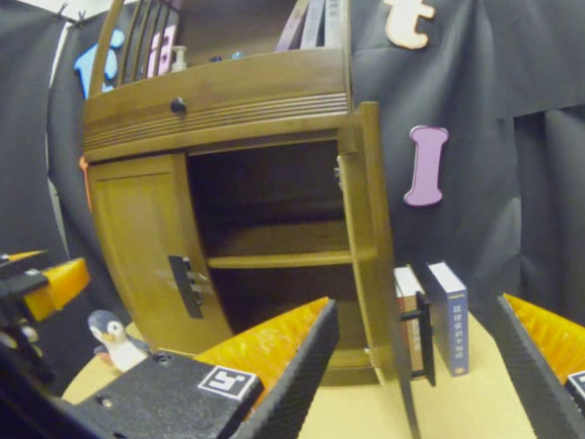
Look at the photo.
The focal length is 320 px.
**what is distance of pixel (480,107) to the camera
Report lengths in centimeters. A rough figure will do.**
94cm

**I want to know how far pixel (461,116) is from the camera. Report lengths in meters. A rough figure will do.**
0.96m

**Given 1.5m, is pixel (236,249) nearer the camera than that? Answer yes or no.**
Yes

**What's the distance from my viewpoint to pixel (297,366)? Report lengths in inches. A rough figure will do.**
4in

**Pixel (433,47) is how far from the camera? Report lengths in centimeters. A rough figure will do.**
92cm

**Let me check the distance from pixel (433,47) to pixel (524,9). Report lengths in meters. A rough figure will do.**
0.39m

